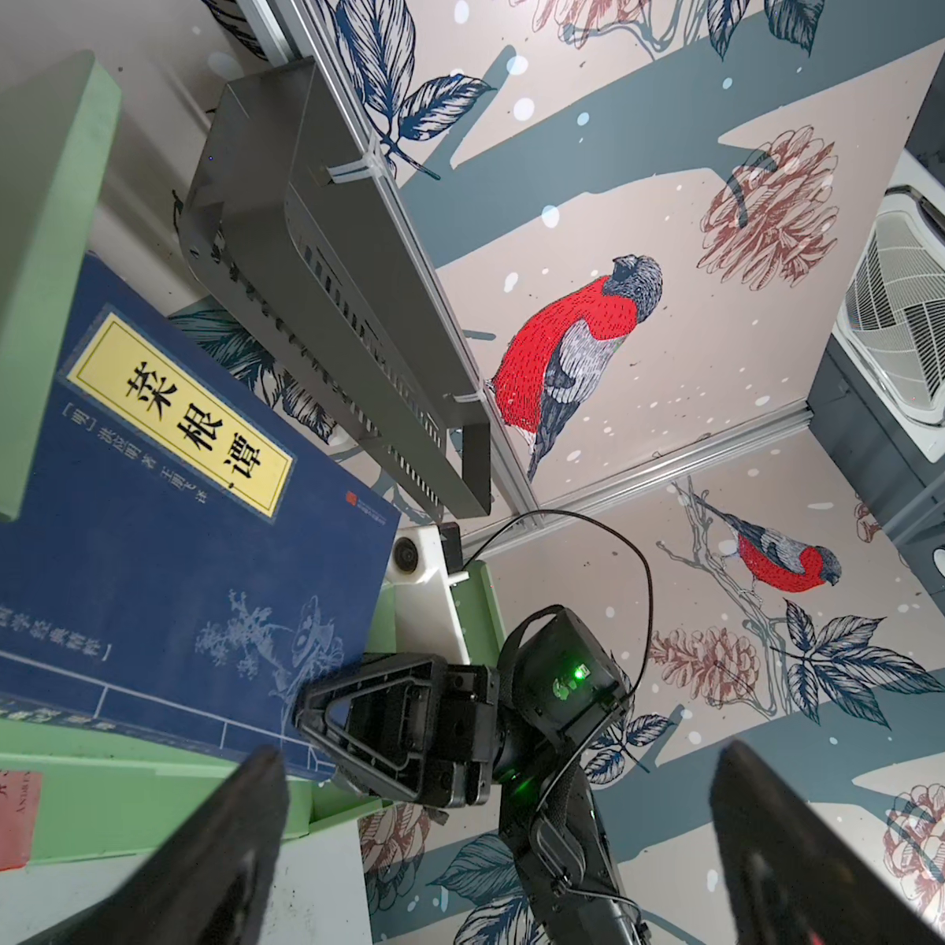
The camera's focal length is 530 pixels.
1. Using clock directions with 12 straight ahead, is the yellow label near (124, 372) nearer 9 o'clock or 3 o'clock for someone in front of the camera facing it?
3 o'clock
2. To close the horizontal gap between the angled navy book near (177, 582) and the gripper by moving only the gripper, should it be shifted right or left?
left
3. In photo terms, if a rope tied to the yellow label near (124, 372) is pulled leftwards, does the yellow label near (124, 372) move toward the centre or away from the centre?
away from the centre
